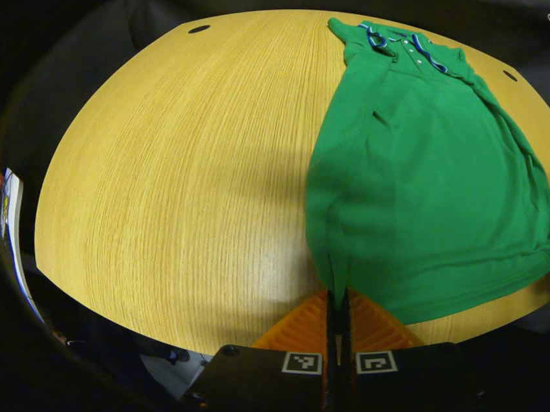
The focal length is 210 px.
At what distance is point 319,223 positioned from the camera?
0.155 m

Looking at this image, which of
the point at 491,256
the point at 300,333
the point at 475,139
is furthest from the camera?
the point at 475,139

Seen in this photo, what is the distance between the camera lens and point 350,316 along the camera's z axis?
8.7cm

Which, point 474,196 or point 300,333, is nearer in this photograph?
point 300,333

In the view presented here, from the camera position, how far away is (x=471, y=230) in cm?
13.2

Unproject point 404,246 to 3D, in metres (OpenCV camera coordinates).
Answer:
(0.102, 0.038, 0.139)

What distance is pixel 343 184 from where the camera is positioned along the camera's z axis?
0.160 meters

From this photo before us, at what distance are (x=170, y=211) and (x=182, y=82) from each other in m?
0.238

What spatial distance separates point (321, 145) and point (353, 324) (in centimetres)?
16.1

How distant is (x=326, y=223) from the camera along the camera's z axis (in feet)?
0.505

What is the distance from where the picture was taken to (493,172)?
0.145 meters

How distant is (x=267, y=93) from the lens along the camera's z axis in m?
0.221

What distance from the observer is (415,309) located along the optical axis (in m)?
0.120

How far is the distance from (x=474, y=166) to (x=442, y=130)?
0.064 meters

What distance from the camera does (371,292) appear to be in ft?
0.429

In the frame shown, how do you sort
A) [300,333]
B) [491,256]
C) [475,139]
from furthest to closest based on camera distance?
[475,139] → [491,256] → [300,333]

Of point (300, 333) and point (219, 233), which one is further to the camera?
point (219, 233)

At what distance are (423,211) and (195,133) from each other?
0.816 ft

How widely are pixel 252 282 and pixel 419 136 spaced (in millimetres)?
228

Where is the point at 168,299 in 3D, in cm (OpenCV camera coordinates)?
(-10.8, 9.7, 16.1)

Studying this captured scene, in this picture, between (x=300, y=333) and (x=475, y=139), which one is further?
(x=475, y=139)

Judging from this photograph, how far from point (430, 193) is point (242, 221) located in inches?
6.76

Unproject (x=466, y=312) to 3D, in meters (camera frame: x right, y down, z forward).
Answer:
(0.171, 0.122, 0.108)
